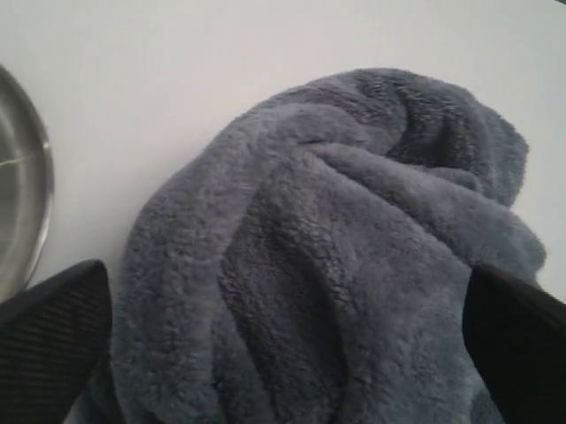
Compute the distance along the gripper's forward axis from the finger tips to the plate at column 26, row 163. In inches, please. Number only.
6.1
How big is the gap between the gripper tips and the towel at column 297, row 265, in inches? Number only.
1.9
left or right for the plate
left
